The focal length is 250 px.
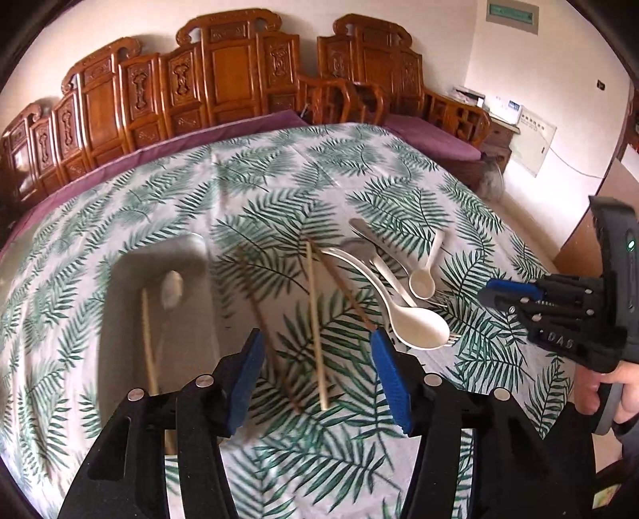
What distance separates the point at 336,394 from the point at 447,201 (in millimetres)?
384

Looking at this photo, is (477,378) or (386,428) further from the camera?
(477,378)

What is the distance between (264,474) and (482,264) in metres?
0.365

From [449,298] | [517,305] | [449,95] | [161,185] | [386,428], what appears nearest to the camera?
[517,305]

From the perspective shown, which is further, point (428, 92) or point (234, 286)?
point (428, 92)

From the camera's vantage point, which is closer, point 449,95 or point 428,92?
point 428,92

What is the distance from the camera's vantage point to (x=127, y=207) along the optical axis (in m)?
0.355

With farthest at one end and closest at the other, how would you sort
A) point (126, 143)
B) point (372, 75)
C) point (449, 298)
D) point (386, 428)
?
point (372, 75) → point (126, 143) → point (449, 298) → point (386, 428)

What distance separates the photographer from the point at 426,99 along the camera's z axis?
1.151m

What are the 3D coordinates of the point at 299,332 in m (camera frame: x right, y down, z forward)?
(-0.019, 0.058, 0.229)

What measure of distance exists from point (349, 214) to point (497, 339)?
264 millimetres

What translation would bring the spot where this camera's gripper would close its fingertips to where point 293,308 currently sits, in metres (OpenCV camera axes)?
(-0.025, 0.002, 0.115)

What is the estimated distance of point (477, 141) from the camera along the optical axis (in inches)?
38.04

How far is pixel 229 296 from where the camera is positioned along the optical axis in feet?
0.821

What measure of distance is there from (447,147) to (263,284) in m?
1.036

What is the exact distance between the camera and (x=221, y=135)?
0.850m

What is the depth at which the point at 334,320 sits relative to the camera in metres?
0.240

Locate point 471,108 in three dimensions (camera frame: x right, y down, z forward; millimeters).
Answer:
(798, -857, 892)

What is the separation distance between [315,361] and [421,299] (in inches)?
5.36

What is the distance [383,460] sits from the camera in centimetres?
15.4

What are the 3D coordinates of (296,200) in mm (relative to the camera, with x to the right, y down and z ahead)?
(-35, -110, 365)

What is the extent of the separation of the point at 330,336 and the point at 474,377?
0.159 m

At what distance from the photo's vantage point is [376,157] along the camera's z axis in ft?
1.607

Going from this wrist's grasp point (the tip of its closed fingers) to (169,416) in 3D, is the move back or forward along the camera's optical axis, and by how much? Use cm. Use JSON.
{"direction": "back", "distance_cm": 7.2}

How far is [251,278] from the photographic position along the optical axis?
0.267 metres

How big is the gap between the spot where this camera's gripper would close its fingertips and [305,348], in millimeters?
97

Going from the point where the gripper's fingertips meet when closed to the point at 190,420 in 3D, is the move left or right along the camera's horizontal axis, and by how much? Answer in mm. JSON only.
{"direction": "left", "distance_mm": 38}
